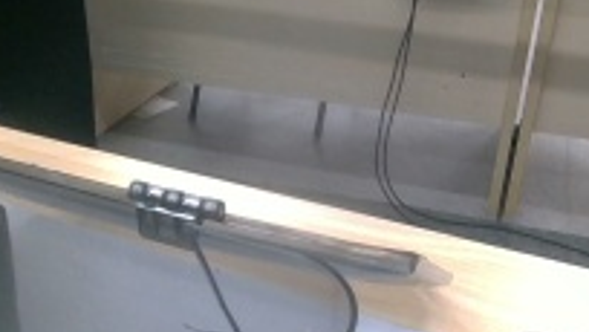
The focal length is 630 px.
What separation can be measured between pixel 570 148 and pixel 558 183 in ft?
0.573

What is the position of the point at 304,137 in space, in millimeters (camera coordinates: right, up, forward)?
(27, 85, 1878)

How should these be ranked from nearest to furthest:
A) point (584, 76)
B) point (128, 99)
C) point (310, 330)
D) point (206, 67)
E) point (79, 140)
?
point (310, 330) < point (584, 76) < point (79, 140) < point (206, 67) < point (128, 99)

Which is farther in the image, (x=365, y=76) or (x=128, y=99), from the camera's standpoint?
(x=128, y=99)

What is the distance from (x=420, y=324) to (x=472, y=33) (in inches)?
43.36

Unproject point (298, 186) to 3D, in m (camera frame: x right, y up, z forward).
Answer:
(0.009, -0.054, 1.658)

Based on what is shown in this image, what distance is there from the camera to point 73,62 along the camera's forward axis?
1.315 m

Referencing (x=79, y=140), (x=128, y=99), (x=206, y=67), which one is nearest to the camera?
(x=79, y=140)

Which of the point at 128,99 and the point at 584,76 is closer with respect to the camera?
the point at 584,76

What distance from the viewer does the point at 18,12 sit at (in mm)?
1299

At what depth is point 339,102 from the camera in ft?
4.891

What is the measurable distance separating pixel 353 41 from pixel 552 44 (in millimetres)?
403

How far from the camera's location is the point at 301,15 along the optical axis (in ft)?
4.669

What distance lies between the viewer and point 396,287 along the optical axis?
0.324m

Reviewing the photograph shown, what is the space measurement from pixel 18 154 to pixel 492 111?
1120 millimetres

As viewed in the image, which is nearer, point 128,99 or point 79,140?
point 79,140

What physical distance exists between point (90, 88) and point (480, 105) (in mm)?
841

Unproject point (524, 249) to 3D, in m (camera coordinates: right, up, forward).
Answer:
(0.508, -0.187, 1.415)

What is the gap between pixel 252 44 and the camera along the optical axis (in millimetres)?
1510

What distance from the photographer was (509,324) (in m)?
0.305

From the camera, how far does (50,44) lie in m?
1.312

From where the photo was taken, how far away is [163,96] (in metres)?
2.166

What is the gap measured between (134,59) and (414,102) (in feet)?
2.459
